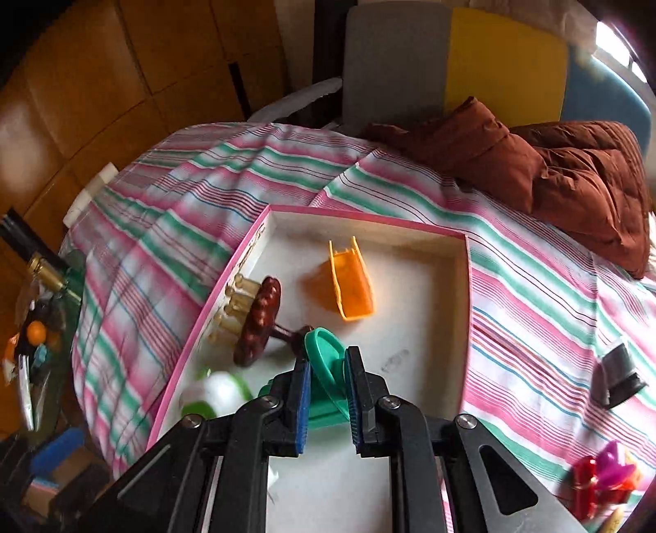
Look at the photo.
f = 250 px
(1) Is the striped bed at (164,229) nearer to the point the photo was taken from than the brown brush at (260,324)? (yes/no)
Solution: No
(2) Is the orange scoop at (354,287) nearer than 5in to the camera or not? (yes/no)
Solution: No
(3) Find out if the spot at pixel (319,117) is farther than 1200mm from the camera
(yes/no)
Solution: No
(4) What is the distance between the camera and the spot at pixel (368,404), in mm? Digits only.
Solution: 79
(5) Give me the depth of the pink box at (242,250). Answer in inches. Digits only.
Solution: 8
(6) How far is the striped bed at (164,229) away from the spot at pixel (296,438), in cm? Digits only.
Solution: 34
